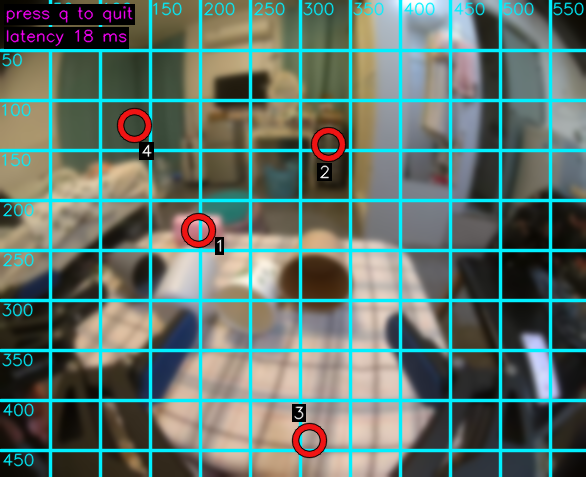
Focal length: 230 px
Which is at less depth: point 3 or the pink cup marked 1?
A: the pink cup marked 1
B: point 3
B: point 3
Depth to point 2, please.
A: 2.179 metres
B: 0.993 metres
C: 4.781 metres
A: 2.179 metres
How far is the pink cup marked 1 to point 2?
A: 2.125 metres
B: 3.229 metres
A: 2.125 metres
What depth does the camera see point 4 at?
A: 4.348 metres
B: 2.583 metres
B: 2.583 metres
